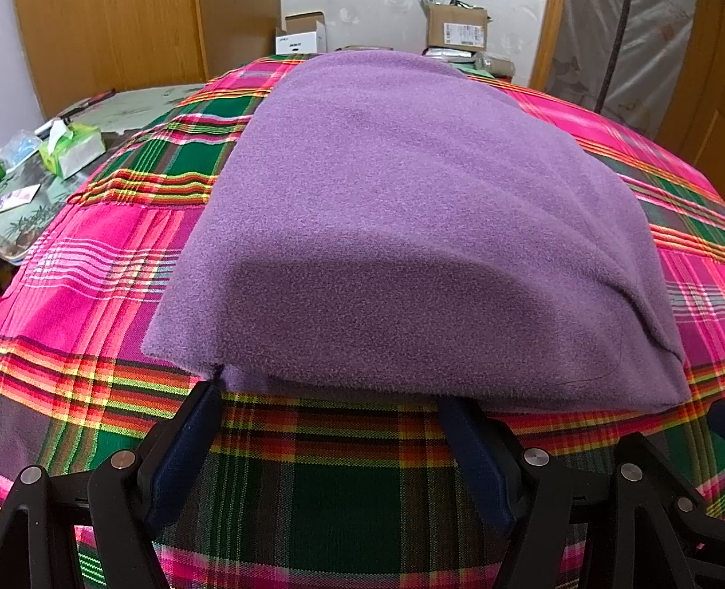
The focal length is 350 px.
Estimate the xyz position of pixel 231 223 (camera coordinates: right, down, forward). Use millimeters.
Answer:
(-39, -21, 99)

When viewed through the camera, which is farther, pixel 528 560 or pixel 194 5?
pixel 194 5

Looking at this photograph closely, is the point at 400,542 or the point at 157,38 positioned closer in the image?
the point at 400,542

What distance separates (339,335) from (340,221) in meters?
0.04

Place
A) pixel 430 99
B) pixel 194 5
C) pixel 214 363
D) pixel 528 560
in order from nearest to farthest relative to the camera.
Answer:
pixel 528 560, pixel 214 363, pixel 430 99, pixel 194 5

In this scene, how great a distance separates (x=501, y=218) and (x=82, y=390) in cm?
17.6

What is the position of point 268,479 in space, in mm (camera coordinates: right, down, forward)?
(-29, 60, 100)

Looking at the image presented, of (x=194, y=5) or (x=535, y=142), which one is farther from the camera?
(x=194, y=5)

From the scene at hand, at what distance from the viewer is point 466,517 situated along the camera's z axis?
0.325 feet

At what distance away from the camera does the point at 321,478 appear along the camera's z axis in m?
0.10

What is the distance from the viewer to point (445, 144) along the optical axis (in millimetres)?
138

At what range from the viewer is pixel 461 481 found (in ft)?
0.35

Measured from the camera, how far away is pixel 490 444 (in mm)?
81

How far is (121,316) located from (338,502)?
0.393 feet

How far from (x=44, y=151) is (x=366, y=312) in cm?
69.6

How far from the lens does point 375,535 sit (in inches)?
3.67

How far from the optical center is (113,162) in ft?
0.66

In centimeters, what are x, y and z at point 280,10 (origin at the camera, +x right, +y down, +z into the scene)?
(-27.9, -106.4, 98.3)

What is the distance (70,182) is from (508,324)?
0.64 metres

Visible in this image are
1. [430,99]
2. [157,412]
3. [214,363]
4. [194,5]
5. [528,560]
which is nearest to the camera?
[528,560]

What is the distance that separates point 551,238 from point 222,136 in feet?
0.72

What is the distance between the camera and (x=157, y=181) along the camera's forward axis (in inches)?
7.39

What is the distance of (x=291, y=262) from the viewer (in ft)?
0.31
